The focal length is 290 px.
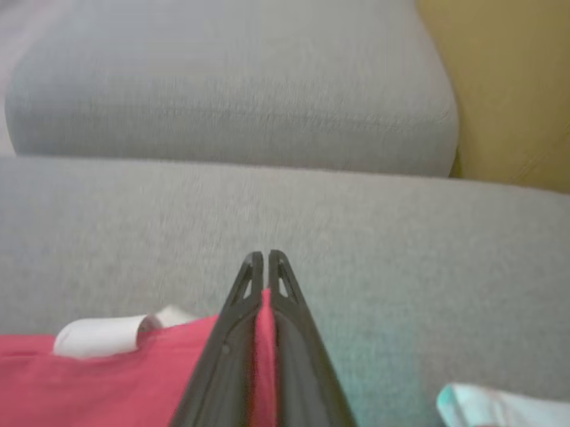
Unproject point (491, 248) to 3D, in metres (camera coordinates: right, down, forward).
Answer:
(0.126, 0.022, 0.185)

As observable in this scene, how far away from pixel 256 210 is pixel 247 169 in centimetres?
5.4

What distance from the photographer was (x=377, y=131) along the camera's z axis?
1.037ft

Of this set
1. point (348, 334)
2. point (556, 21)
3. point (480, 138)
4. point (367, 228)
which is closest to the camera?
point (348, 334)

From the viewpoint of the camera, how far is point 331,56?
333 mm

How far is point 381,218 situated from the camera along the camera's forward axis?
0.193 meters

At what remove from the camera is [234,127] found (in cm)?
30.6

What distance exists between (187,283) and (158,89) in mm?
242

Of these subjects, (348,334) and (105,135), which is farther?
(105,135)

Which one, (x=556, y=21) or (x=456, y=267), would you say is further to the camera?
(x=556, y=21)

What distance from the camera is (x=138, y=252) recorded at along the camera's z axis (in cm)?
14.9

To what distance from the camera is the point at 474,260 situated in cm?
17.6

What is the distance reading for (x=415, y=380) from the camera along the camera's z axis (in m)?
0.124

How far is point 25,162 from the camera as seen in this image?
0.200 meters

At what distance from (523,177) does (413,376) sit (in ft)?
1.049

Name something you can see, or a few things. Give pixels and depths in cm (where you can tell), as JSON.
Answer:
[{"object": "small white tag", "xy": [97, 334]}, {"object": "pale cloth", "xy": [504, 409], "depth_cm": 9.4}]

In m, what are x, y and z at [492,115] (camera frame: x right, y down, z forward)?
(0.242, -0.114, 0.364)

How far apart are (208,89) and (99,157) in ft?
0.472
